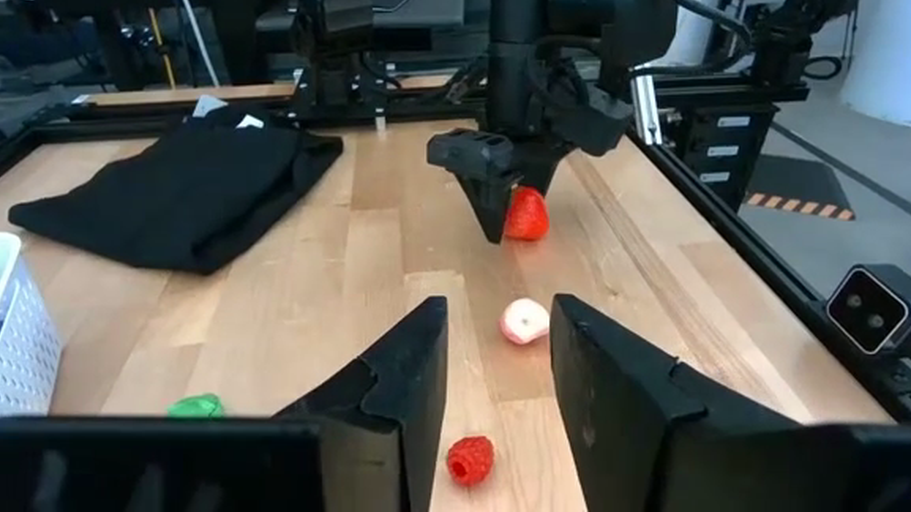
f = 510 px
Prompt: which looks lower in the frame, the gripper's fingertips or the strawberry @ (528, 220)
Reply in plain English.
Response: The gripper's fingertips are lower in the frame.

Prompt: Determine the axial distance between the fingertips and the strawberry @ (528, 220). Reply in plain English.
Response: I'd say 31.1 centimeters.

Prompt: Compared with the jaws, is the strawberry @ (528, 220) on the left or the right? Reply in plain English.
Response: Right, no doubt.

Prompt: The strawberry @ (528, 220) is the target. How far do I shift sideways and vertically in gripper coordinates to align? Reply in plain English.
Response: It's 5.1 centimeters right and 8.1 centimeters down in the gripper's frame.

